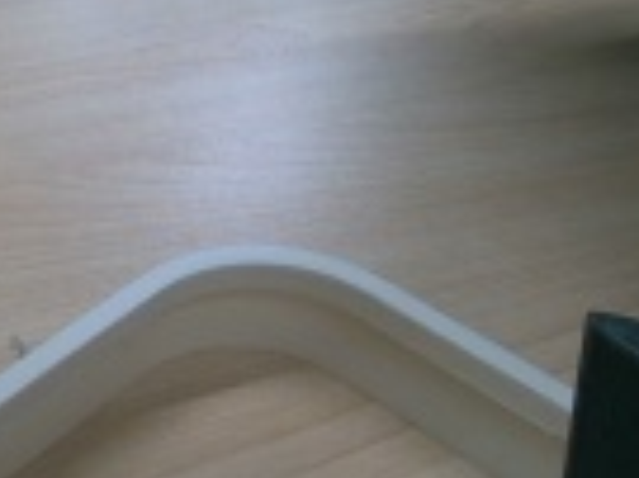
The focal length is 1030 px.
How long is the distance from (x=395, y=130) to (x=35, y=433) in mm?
176

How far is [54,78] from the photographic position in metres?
0.326

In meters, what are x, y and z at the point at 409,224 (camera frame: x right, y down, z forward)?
(0.024, -0.004, 0.304)

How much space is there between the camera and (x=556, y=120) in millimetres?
364

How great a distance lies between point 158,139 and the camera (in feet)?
1.020

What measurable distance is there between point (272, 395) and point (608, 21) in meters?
0.254

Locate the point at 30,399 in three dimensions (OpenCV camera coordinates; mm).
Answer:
(-56, 31, 191)

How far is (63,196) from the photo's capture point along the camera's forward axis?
0.281 meters

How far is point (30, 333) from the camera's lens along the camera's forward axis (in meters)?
0.239

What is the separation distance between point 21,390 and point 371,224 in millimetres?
138

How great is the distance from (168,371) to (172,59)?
0.143 meters

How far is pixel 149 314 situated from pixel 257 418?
0.039 m

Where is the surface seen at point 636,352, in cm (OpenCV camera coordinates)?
(2.7, 1.0, 9.6)

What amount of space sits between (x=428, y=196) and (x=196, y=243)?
76mm

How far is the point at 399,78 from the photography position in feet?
1.198

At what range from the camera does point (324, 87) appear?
352 mm

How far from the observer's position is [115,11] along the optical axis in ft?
1.201

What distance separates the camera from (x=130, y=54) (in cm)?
34.6
